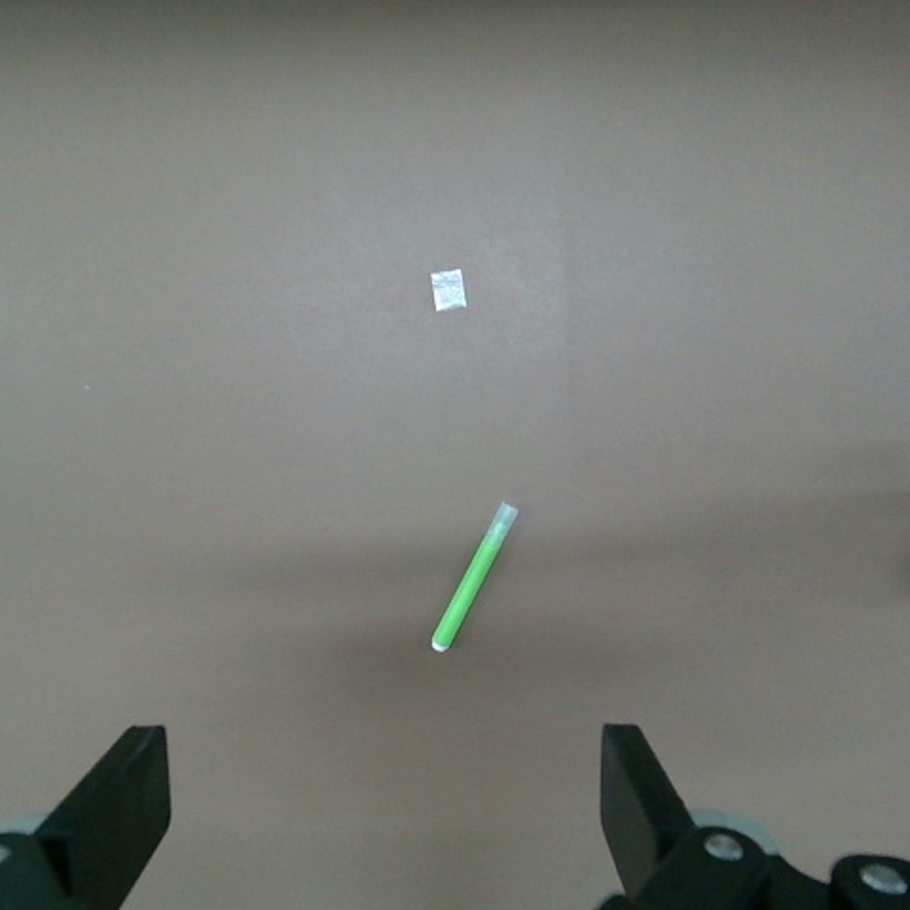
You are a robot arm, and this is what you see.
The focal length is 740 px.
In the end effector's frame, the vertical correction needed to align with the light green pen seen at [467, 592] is 0.078 m down.
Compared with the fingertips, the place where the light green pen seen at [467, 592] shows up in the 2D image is higher.
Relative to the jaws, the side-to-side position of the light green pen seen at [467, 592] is 0.037 m to the right.
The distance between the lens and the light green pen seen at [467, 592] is 0.588 m.
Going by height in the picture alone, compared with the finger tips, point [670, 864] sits lower.
